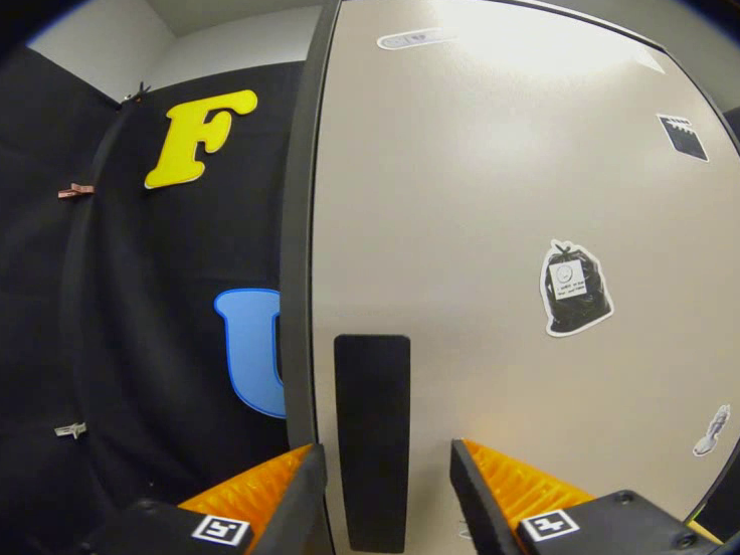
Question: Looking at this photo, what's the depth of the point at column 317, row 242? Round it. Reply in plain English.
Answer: Roughly 16 cm.

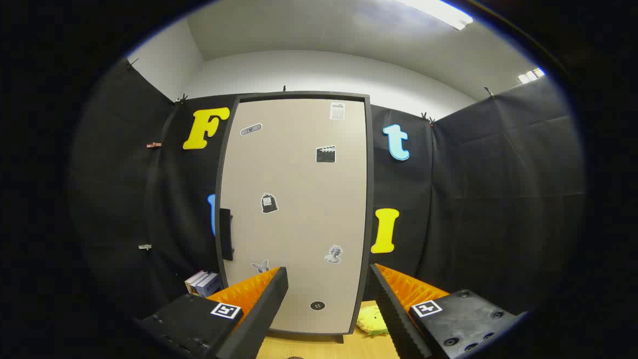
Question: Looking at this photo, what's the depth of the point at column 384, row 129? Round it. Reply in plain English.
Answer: Roughly 102 cm.

